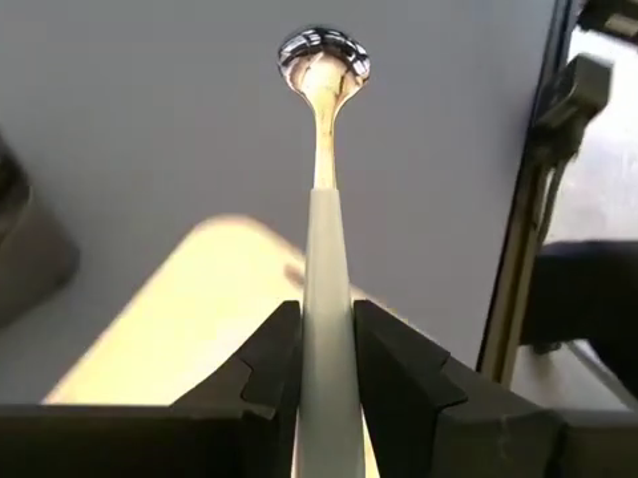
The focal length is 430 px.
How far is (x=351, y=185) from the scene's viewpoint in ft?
1.038

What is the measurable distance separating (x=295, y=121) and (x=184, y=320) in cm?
17.0

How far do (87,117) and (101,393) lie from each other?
0.644 feet

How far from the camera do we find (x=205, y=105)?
12.69 inches

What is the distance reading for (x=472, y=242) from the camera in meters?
0.314

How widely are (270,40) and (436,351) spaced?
1.115ft

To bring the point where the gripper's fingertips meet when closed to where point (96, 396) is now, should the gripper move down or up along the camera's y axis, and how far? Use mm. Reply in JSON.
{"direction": "down", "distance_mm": 69}

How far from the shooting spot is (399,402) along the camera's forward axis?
2.85 inches

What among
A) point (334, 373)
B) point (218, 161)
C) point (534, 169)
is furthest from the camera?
point (534, 169)

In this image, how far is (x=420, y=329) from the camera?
284mm

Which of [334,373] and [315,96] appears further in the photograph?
[315,96]

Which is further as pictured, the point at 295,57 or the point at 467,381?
the point at 295,57

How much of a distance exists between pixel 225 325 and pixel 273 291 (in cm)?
3.7

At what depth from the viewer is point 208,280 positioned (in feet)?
0.885

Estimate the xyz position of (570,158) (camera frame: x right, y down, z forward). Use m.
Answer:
(0.181, -0.058, 0.325)

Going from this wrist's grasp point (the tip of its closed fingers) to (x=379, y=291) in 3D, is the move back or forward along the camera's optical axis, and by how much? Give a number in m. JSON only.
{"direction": "forward", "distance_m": 0.179}

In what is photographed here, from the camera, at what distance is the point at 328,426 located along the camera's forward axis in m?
0.086

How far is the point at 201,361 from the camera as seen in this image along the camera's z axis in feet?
0.809

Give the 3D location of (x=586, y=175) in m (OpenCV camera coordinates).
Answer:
(0.903, -0.213, 1.525)

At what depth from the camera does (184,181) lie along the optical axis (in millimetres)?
296

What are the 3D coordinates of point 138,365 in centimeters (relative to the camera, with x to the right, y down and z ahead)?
(-10.5, 7.4, 24.2)

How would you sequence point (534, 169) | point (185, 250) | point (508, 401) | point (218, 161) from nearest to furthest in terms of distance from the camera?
1. point (508, 401)
2. point (185, 250)
3. point (218, 161)
4. point (534, 169)

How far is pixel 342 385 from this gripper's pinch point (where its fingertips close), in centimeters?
2.2

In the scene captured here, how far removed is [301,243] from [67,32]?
10.08 inches

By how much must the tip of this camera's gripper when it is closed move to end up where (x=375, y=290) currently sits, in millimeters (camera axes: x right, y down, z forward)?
(36, 14, 179)

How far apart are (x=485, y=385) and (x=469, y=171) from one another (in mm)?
295

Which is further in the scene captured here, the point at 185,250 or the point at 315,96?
the point at 185,250
